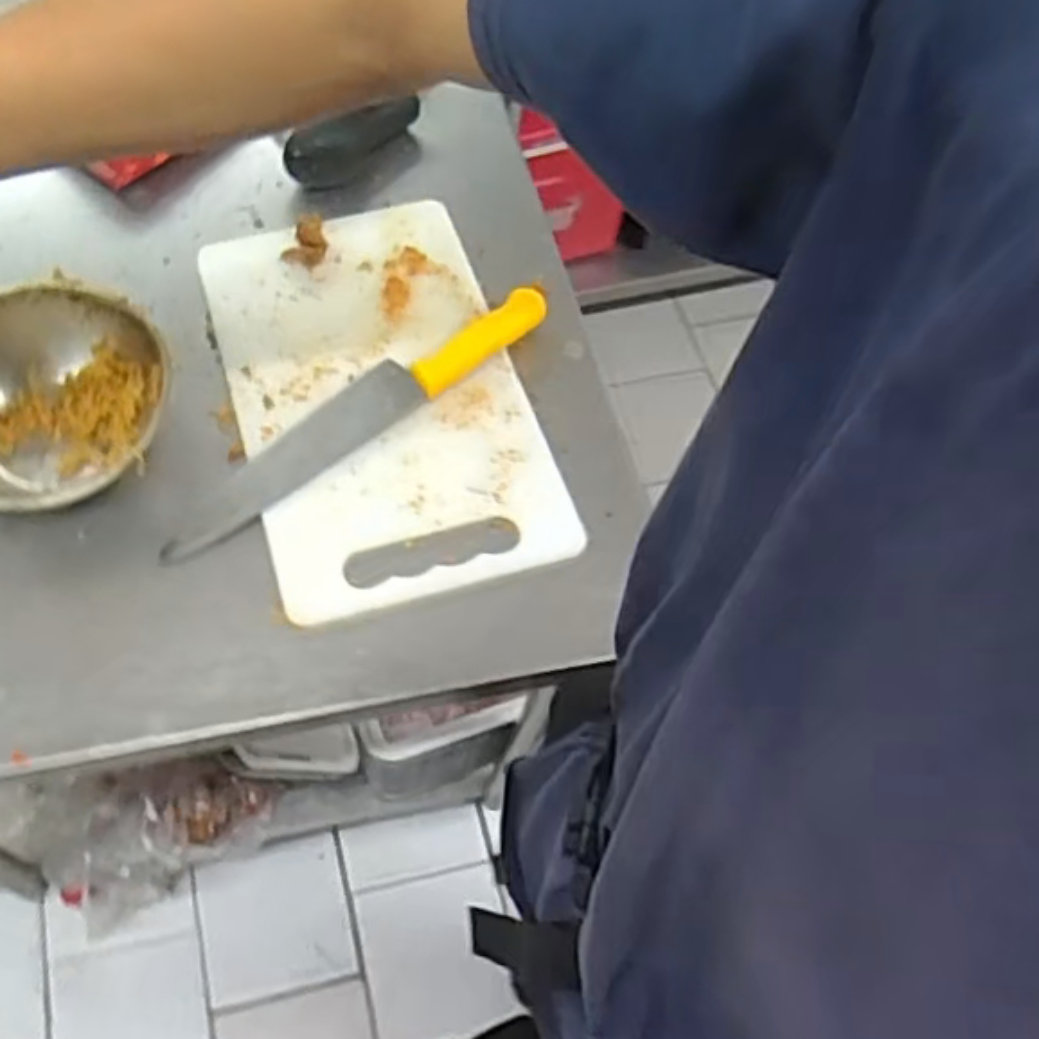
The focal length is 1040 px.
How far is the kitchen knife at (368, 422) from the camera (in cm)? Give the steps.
Edges: (162, 549), (541, 289)
Real size parallel to the image plane ≈ 36.5 cm
Size in pixels = √((541 - 162)² + (549 - 289)²) = 460 px
Distance = focal length · real size / size in pixels = 1040 · 36.5 / 460 = 82.5 cm
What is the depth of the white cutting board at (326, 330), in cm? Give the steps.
Edges: (344, 216), (441, 595)
Real size parallel to the image plane ≈ 31.8 cm
Size in pixels = √((441 - 344)² + (595 - 216)²) = 391 px
Distance = focal length · real size / size in pixels = 1040 · 31.8 / 391 = 84.6 cm
